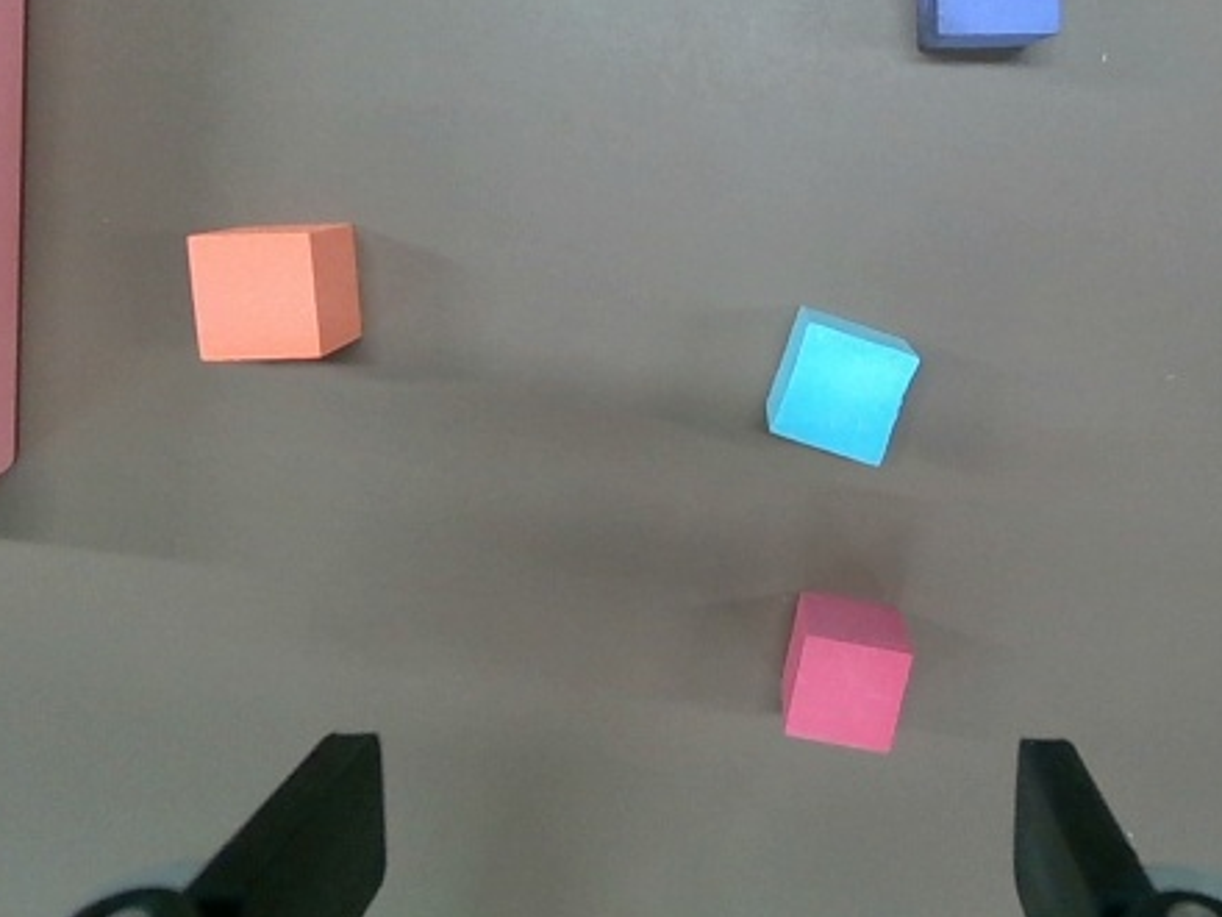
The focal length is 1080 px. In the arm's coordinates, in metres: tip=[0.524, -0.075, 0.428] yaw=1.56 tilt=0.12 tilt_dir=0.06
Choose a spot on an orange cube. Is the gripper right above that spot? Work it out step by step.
Orange cube: pixel (273, 287)
Going straight down, the gripper lands at: (745, 302)
Error right in the picture ≈ -0.229 m
Error up in the picture ≈ 0.024 m
Picture right, in the arm's axes = (cos(yaw), sin(yaw)) = (cos(1.56), sin(1.56)) = (0.011, 1.000)
Picture up, in the arm's axes = (-sin(yaw), cos(yaw)) = (-1.000, 0.011)
Move = error right · picture right + error up · picture up = -0.229 · (0.011, 1.000) + 0.024 · (-1.000, 0.011) = (-0.027, -0.229) m
New position = tip + move = (0.524, -0.075) + (-0.027, -0.229) = (0.497, -0.304) m
Length of the move = √((-0.027)² + (-0.229)²) = 0.231 m
Lined up (within 0.02 m)? 0.231 ≥ 0.02, so no
